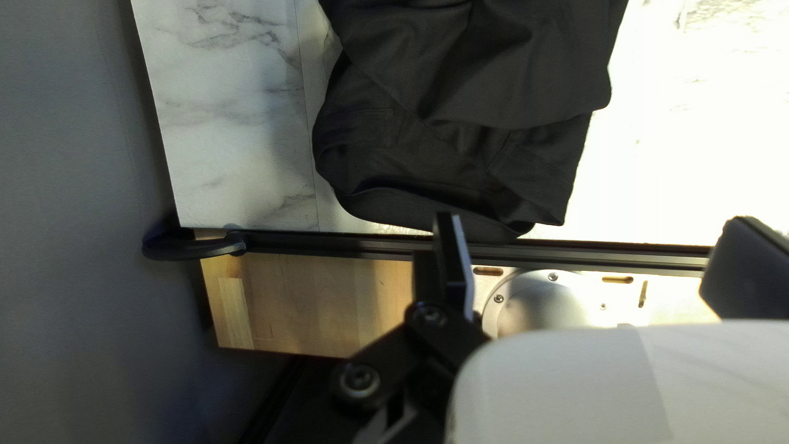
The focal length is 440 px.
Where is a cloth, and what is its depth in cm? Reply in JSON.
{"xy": [469, 86], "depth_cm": 33.0}
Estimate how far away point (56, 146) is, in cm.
36.3
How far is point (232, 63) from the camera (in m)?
0.40
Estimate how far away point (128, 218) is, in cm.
44.1
